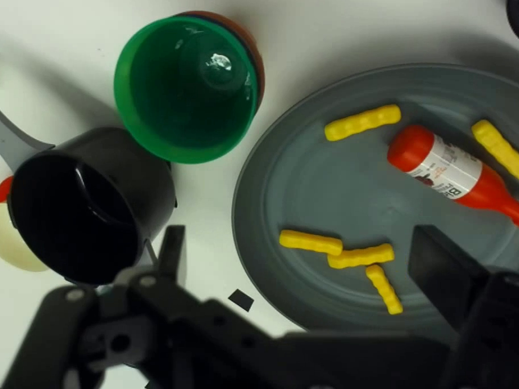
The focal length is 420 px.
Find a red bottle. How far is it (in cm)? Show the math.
Position in the image: (464, 176)
Edges: (453, 200), (477, 158)
Span in the image = √((477 − 453)² + (200 − 158)²) = 48 px
Actual span ≈ 3.2 cm
Distance = focal length × actual span / span in the image = 420 × 3.2 / 48 = 28.0 cm
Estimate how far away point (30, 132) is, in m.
0.396
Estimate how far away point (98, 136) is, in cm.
33.7
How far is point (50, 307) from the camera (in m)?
0.104
